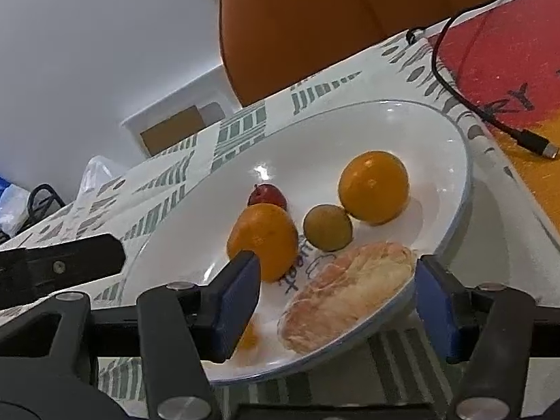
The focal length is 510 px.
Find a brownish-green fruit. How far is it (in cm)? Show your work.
Pixel: (329, 231)
Edge pixels: (303, 228), (352, 228)
Size in pixels = 352 − 303 = 49 px
Real size ≈ 2.5 cm
Distance = focal length × real size / size in pixels = 510 × 2.5 / 49 = 26.0 cm
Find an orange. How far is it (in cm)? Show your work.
Pixel: (375, 188)
Edge pixels: (373, 151), (373, 224)
Size in pixels = 224 − 151 = 73 px
Real size ≈ 3.7 cm
Distance = focal length × real size / size in pixels = 510 × 3.7 / 73 = 25.8 cm
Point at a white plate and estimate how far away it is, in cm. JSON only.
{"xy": [306, 157], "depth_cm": 32.7}
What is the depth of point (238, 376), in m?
0.168
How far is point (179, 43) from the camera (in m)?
1.681
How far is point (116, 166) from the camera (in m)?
1.703
